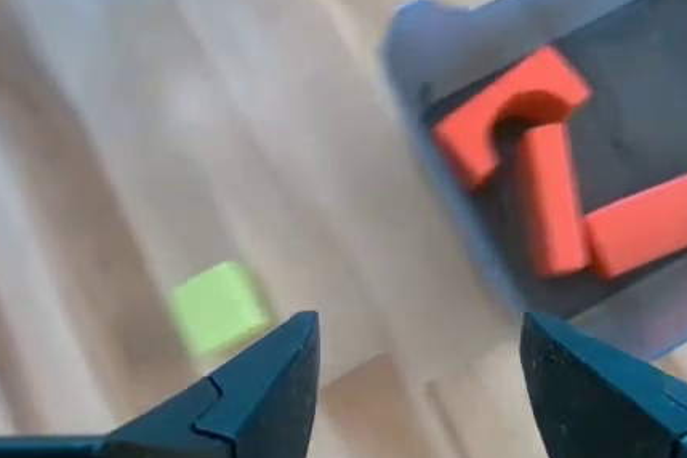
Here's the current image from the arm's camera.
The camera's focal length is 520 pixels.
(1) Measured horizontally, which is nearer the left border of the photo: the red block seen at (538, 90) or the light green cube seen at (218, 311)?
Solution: the light green cube
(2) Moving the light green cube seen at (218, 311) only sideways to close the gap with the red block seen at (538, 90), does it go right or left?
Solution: right
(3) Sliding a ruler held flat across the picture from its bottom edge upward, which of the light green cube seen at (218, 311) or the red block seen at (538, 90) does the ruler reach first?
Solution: the light green cube
